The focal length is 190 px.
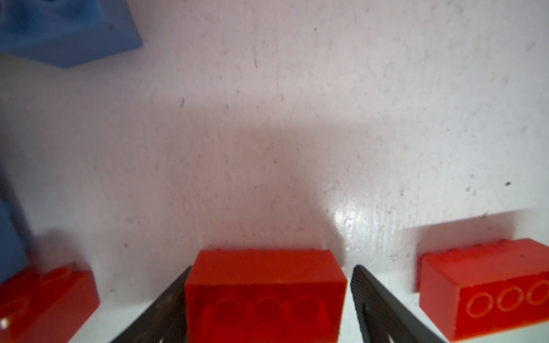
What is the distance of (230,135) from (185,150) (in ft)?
0.067

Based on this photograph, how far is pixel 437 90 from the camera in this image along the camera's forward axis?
0.089 meters

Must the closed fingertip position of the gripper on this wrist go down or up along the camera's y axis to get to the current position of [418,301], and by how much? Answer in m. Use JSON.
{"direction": "down", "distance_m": 0.021}

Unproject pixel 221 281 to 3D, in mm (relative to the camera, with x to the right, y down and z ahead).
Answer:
(-21, 41, 74)

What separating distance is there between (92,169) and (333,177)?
0.107 meters

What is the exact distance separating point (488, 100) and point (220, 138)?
128 millimetres

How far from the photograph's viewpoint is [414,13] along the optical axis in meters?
0.081

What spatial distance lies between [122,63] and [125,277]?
0.091 meters

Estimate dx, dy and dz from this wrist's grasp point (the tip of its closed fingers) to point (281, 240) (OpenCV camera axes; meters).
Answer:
(0.004, -0.017, 0.004)

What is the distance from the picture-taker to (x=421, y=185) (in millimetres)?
99

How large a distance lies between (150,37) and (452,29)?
126mm

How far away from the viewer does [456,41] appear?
8.5 cm

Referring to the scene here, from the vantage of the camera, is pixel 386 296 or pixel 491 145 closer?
pixel 386 296

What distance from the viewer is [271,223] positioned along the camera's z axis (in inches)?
3.76

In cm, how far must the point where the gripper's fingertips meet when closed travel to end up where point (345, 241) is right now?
4.1

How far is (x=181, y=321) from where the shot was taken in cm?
8.0

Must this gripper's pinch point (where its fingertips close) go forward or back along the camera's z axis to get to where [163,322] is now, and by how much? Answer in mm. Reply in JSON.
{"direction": "back", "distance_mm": 27}

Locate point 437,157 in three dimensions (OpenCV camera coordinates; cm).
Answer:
(8.1, -0.5, 9.6)

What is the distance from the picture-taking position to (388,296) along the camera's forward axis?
73mm

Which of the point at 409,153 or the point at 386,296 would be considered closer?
the point at 386,296

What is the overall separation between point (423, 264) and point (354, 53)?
108 millimetres

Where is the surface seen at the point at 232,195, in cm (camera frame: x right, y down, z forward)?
(-2.0, 1.2, 9.0)

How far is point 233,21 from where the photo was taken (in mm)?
75

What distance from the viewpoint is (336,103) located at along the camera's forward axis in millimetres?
86
